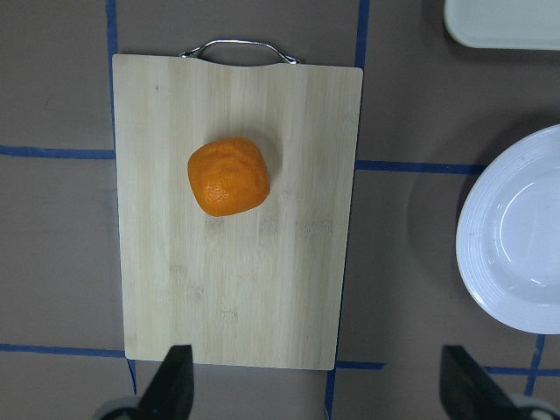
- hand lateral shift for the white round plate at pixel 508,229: right by 22 centimeters
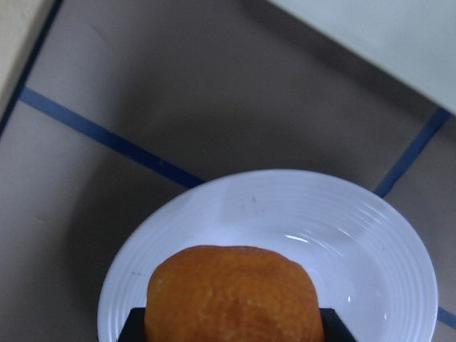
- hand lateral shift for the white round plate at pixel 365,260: right by 9 centimeters
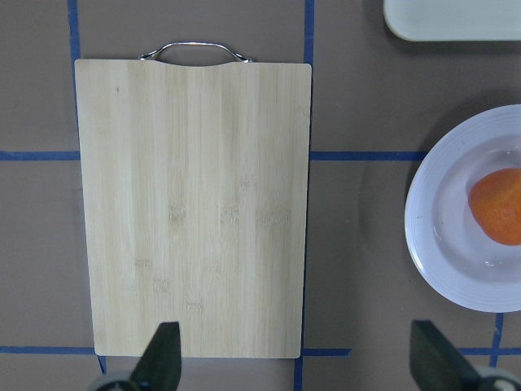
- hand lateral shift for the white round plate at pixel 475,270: right by 22 centimeters
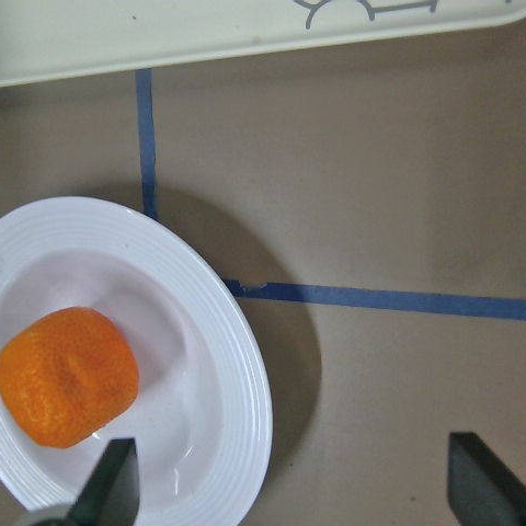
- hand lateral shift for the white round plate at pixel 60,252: left by 12 centimeters
